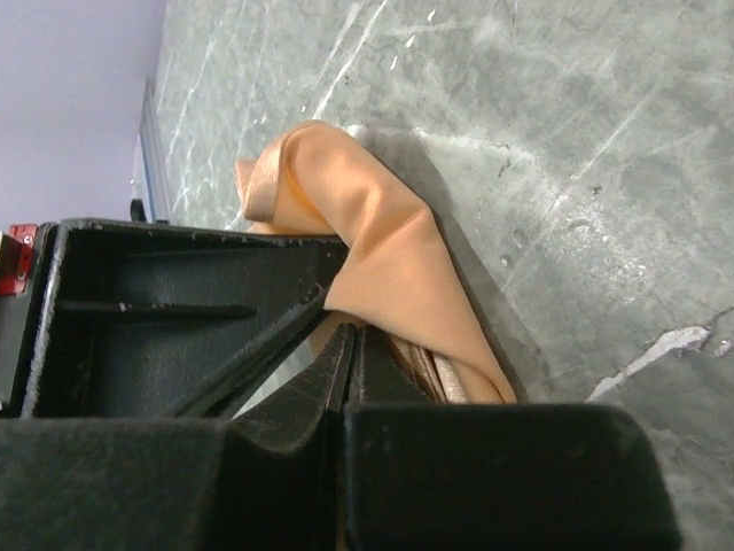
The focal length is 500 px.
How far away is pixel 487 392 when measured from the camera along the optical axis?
0.366ft

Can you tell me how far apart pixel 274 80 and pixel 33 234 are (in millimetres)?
138

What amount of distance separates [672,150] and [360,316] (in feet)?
0.26

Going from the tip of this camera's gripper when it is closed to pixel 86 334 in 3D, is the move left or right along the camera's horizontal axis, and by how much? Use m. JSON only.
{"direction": "left", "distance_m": 0.074}

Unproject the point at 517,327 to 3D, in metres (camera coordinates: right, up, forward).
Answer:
(0.034, -0.012, 0.112)

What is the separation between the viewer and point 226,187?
1.016ft

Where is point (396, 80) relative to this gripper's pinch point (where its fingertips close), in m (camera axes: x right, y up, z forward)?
(0.011, 0.077, 0.002)

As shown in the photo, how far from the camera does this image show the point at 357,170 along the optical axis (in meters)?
0.14

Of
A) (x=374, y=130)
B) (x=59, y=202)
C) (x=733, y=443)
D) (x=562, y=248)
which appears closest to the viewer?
(x=733, y=443)

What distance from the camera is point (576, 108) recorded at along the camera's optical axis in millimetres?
98

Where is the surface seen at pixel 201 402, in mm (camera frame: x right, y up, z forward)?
(-42, -32, 127)

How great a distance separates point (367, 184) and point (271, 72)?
0.14 metres

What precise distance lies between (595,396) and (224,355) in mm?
92

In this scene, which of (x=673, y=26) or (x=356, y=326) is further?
(x=356, y=326)

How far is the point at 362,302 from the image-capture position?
129 millimetres

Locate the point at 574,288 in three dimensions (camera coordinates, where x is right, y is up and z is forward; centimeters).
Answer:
(4.2, -0.3, 9.9)

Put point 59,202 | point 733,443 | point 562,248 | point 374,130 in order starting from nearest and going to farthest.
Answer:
point 733,443 → point 562,248 → point 374,130 → point 59,202

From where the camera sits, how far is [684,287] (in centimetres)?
8.1

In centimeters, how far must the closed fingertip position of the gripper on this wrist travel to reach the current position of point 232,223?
17.8

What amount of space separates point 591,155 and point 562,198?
1.0 cm

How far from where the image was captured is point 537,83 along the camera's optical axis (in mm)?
106

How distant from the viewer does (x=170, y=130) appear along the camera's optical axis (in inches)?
18.49

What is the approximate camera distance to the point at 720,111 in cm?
7.6

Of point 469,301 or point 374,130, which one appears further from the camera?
point 374,130

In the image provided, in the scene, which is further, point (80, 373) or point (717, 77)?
point (80, 373)

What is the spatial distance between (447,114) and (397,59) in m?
0.03

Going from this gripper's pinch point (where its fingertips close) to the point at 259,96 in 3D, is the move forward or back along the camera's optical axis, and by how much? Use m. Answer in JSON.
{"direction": "forward", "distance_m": 0.108}
